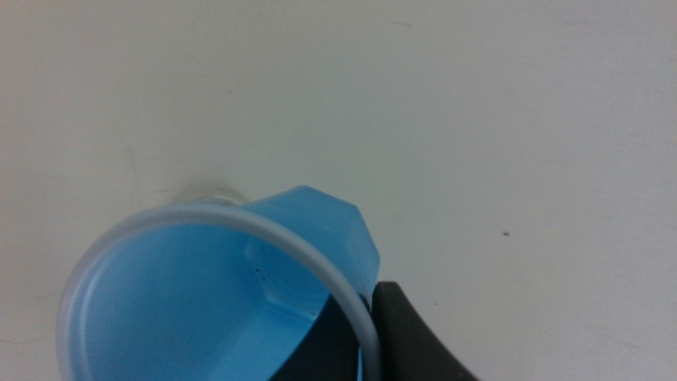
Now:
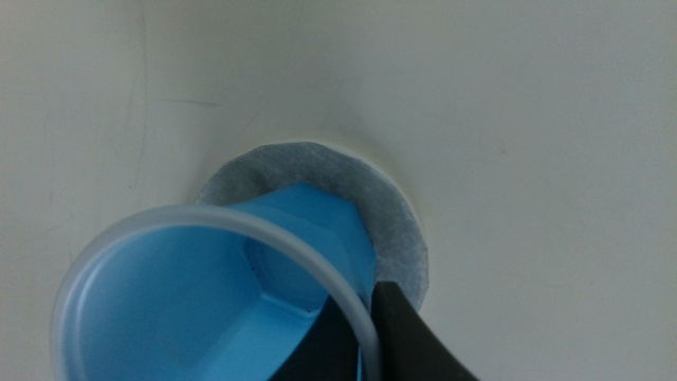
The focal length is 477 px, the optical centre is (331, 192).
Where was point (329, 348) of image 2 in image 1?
on the gripper
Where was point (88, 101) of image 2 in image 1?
[122, 208]
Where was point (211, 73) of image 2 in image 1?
[171, 186]
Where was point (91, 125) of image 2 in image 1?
[124, 218]
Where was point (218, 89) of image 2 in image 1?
[174, 192]
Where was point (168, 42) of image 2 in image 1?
[154, 177]
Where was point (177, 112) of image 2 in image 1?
[159, 205]
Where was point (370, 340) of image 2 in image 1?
on the gripper
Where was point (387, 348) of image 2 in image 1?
on the gripper
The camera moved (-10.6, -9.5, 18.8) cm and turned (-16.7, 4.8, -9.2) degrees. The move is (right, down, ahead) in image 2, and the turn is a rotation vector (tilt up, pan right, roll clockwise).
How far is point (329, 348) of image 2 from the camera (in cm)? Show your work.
Match in image 1: it moves with the camera, so can't triangulate
Depth by eye ≈ 8.4 cm
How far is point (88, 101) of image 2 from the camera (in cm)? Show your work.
Match in image 1: (122, 208)
Lens distortion: small
With the camera's turn undone = (122, 208) rotated by (16.7, -4.8, 9.2) degrees = (73, 23)
Shift in y = 23 - 101 = -78 px
Pixels from centre = 23 - 192 = -169 px
Depth = (focal length × move down - pixels from centre × move ahead) / shift = (477 × (-9.5) - (-169) × 18.8) / (-78) = (-4531.5 - (-3177.2)) / (-78) = -1354.3 / (-78) = 17.4 cm
